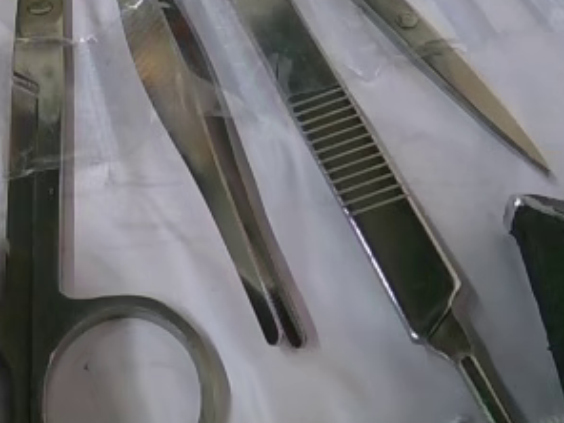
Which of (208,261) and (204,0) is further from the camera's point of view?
(204,0)

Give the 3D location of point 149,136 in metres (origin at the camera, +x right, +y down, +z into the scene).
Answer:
(-0.021, -0.012, 0.115)

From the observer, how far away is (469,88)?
0.122 metres

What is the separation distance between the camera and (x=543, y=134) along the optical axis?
0.116 m

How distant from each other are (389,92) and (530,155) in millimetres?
23

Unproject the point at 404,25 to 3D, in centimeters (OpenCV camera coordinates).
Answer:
(2.1, -3.2, 13.1)

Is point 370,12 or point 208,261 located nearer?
point 208,261

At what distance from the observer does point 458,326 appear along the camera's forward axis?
0.097m

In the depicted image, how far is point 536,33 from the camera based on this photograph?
129 millimetres

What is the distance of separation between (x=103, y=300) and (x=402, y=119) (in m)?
0.053

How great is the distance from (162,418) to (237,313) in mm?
17

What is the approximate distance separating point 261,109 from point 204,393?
0.047m

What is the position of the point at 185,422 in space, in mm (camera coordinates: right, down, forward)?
(-12, 25, 90)

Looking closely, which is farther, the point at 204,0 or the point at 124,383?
the point at 204,0

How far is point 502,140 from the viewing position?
0.381ft

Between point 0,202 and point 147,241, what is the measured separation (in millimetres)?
23

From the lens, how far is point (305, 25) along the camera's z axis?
131mm

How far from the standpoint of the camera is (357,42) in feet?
0.421

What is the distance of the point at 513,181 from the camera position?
4.39 inches

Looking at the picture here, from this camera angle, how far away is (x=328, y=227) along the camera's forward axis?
0.107 metres
